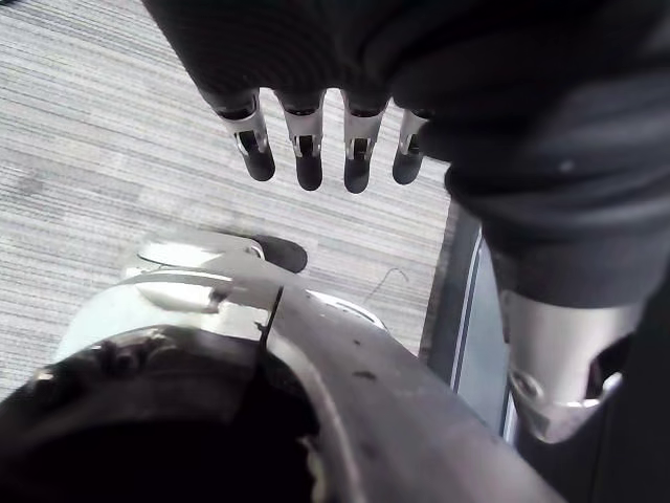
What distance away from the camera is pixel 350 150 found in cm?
15.9

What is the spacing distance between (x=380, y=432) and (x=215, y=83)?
0.374ft

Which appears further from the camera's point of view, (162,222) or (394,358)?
(162,222)

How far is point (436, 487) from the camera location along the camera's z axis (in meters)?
0.08

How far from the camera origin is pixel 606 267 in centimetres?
6.2

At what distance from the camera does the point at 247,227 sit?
53.1 cm

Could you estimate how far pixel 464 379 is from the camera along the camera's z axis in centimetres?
48.5

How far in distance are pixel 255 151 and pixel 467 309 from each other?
437 mm

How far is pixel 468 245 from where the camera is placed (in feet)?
1.77

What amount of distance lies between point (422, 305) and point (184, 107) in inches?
21.16

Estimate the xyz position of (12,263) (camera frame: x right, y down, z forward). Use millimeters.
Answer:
(-475, 4, 446)

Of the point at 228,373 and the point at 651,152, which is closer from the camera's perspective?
the point at 651,152

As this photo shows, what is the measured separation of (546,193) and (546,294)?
0.083ft

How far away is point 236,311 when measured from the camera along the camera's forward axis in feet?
0.36

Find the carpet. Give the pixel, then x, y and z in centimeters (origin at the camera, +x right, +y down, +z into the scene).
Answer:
[94,136], at (-38.2, -18.9, 48.3)

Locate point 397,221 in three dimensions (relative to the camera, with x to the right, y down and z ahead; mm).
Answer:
(101, -75, 603)

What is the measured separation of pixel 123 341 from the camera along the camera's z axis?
0.09 meters

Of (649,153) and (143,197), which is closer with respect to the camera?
(649,153)
